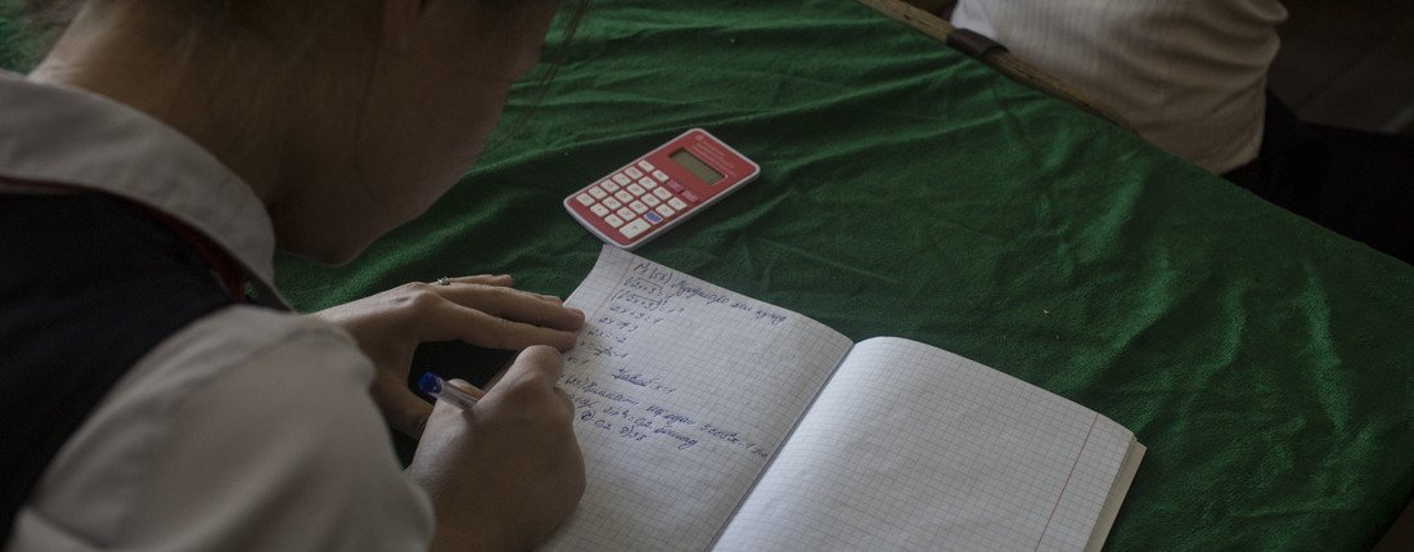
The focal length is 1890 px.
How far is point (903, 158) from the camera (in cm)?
116.1
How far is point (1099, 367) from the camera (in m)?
1.013
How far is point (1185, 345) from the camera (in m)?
1.031
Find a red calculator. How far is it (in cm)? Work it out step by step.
Location: (661, 188)
Edges: (580, 223), (746, 156)
Span in the image = √((746 − 580)² + (223 − 156)²) = 179 px
True span ≈ 10.5 cm
Distance = focal length × true span / span in the image = 1890 × 10.5 / 179 = 110.9 cm
